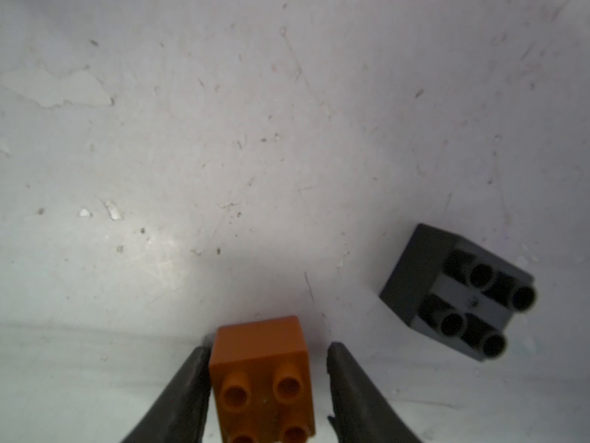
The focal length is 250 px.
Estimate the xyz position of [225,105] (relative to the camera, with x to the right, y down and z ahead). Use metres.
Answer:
(-0.024, -0.036, 0.080)

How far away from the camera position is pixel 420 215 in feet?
0.329

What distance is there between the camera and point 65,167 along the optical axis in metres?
0.074

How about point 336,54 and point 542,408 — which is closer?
point 336,54

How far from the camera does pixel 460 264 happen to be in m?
0.082

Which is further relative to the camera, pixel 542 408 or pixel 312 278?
pixel 542 408

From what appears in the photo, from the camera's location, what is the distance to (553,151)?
105 millimetres

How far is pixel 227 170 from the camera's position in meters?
0.084

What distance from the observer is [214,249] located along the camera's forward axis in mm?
88

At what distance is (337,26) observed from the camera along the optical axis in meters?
0.082

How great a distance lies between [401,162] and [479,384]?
9.9 centimetres

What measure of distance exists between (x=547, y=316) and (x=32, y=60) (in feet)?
0.694

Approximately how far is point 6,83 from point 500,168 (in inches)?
6.75

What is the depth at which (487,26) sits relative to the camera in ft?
0.301

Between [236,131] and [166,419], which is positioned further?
[236,131]

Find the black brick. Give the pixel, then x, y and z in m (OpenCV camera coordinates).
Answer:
[454,291], at (0.049, 0.021, 0.085)

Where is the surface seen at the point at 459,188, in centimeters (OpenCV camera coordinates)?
(6.0, -1.1, 10.1)

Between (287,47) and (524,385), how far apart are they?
164 mm

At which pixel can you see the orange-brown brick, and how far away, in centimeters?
(262,383), 7.9 centimeters
